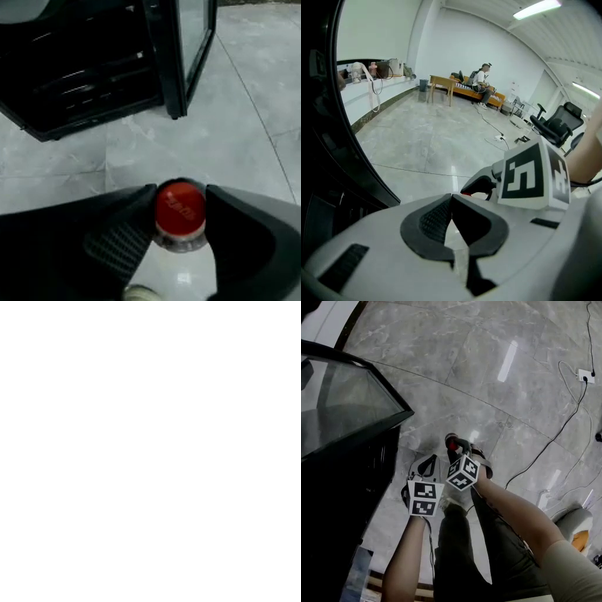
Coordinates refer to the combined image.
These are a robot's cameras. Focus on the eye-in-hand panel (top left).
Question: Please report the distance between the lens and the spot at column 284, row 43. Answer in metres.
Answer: 0.453 metres

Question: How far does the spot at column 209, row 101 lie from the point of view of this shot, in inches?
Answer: 17.3 inches

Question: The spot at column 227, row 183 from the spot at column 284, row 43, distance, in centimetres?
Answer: 57.5 centimetres

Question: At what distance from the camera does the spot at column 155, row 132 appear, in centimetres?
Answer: 44.3 centimetres

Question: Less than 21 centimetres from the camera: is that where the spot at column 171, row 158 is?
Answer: no

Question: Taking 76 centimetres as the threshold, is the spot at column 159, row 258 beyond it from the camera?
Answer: no

